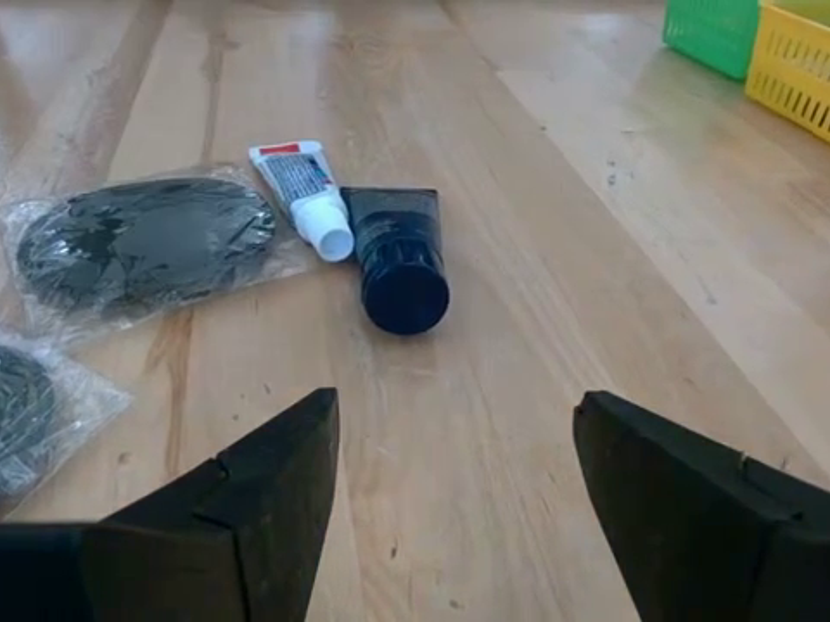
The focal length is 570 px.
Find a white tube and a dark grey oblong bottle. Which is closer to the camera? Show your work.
White tube: pixel (291, 163), depth ≈ 25.9 cm
Dark grey oblong bottle: pixel (395, 213), depth ≈ 22.6 cm
Comparison: 22.6 < 25.9
Closer: dark grey oblong bottle
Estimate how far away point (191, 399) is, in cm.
17.7
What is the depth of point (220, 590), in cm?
5.5
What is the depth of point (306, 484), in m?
0.083
